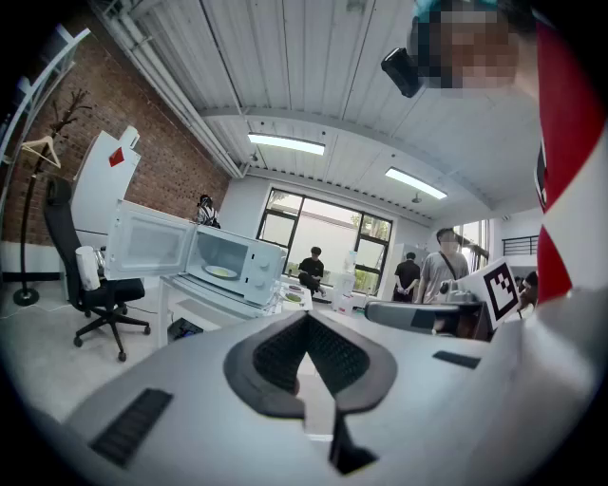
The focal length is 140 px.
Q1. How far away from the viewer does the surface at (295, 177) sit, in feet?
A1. 10.8 ft.

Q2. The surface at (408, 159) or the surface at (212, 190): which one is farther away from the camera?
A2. The surface at (212, 190).

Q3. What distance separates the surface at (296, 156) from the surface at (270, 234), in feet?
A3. 6.2 ft.

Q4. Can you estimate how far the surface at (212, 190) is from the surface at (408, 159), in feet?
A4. 12.6 ft.

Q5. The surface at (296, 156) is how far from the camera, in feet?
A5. 8.4 ft.

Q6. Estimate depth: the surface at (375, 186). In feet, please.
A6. 9.5 ft.

